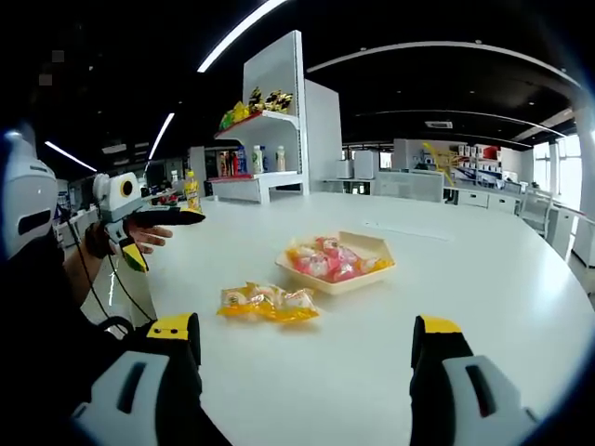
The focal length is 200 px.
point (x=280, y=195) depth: 1.4 m
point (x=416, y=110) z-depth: 3.8 m
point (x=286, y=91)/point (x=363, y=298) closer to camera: point (x=363, y=298)
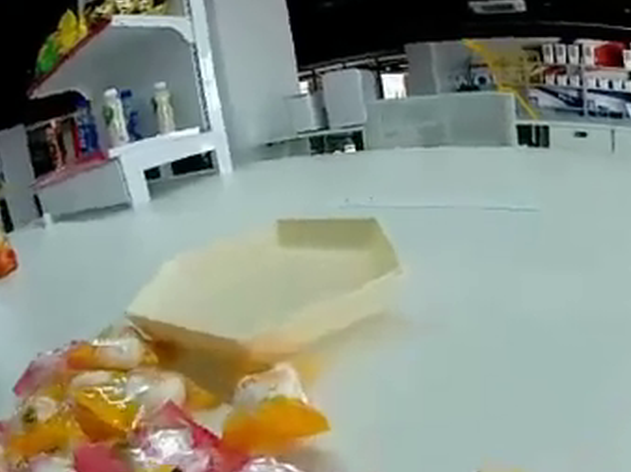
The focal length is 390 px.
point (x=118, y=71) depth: 1.2 m
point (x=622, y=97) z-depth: 5.2 m
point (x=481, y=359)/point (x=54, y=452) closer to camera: point (x=54, y=452)
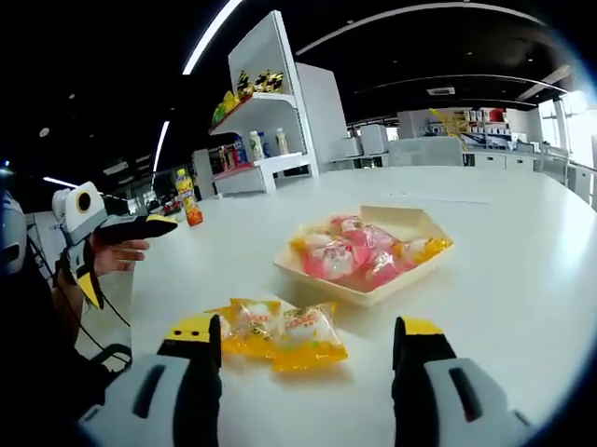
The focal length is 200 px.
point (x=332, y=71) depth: 3.2 m
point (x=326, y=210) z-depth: 0.5 m
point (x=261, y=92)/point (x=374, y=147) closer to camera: point (x=261, y=92)
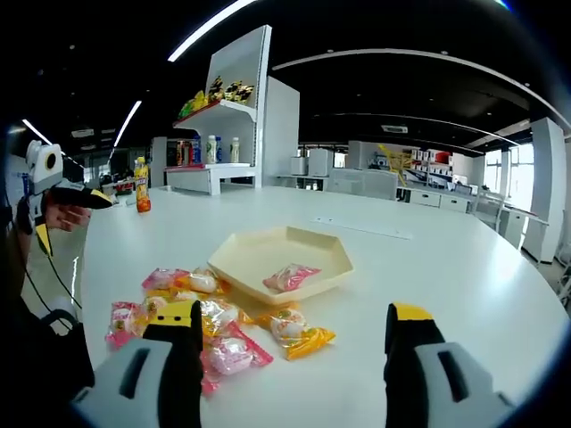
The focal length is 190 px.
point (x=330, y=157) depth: 2.6 m
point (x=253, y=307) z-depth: 0.2 m
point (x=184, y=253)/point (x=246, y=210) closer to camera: point (x=184, y=253)
